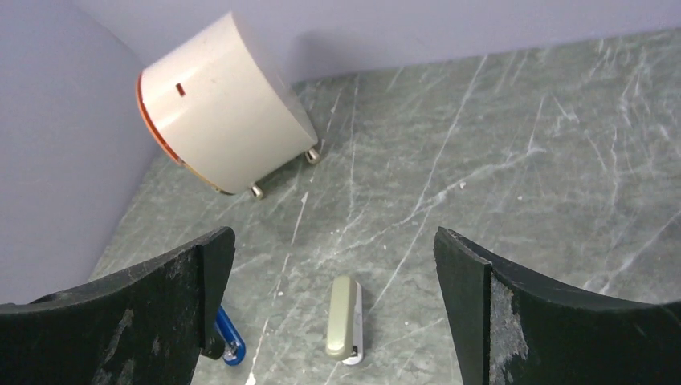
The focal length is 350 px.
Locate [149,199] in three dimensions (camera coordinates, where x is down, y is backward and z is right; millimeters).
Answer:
(20, -805, -458)

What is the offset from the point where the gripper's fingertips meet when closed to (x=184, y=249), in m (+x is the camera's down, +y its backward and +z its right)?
(0.001, 0.035, -0.048)

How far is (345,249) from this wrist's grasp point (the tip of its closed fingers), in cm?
38.4

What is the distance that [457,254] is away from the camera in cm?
11.5

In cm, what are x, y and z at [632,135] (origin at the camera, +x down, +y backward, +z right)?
(-6.9, -43.2, 35.8)

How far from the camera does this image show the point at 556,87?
507 millimetres

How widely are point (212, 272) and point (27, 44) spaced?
2.804 feet

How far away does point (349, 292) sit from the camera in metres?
0.448

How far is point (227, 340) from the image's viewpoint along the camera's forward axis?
20.46 inches

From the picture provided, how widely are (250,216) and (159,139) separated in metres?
0.217

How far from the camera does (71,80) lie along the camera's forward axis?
73.8 centimetres

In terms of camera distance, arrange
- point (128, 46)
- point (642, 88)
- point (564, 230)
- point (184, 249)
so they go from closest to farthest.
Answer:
1. point (184, 249)
2. point (564, 230)
3. point (642, 88)
4. point (128, 46)

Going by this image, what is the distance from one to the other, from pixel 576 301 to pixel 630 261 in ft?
1.349

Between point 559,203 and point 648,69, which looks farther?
point 648,69

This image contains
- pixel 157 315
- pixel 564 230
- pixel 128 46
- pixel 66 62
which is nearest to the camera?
pixel 157 315

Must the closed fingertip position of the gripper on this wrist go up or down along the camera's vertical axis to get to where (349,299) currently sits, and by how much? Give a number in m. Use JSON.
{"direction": "down", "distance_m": 0.120}

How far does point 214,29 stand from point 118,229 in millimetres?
560

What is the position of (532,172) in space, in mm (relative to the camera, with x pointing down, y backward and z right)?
(-24, -463, 249)

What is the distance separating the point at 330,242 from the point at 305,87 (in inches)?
14.84

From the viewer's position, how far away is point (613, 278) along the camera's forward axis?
0.372 metres

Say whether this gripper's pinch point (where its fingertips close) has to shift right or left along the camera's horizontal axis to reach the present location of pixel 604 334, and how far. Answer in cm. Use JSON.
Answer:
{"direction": "right", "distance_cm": 4.4}

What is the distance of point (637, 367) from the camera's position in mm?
49

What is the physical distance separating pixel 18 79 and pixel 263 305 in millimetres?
647

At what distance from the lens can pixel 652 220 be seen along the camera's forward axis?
1.254 feet

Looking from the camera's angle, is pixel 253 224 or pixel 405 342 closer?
pixel 405 342

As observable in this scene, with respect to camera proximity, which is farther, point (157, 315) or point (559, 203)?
point (559, 203)

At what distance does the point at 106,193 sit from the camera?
0.802 m
